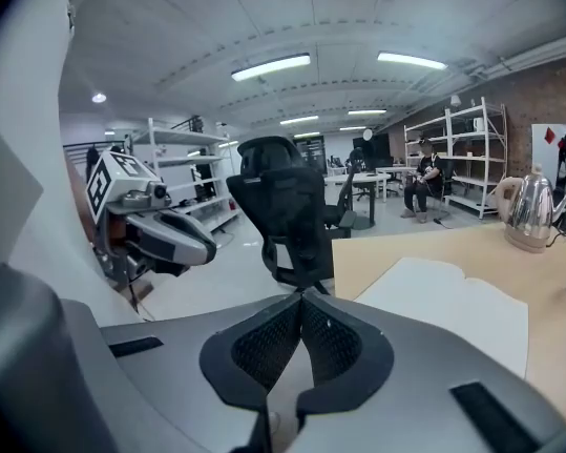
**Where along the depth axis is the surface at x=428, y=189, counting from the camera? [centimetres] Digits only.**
172.5

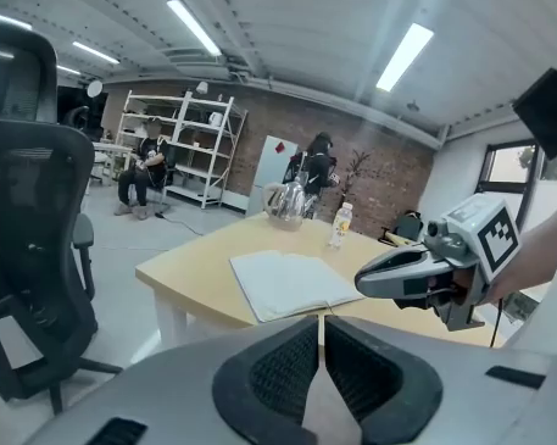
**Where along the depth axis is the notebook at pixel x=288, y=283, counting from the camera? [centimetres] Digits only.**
40.6

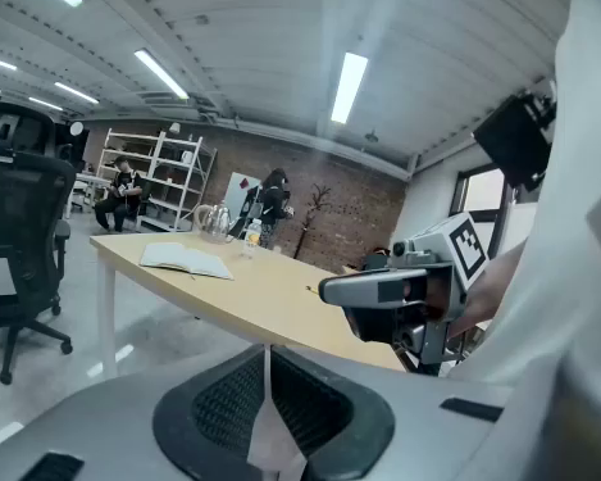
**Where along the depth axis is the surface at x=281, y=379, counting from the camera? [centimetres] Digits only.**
8.7

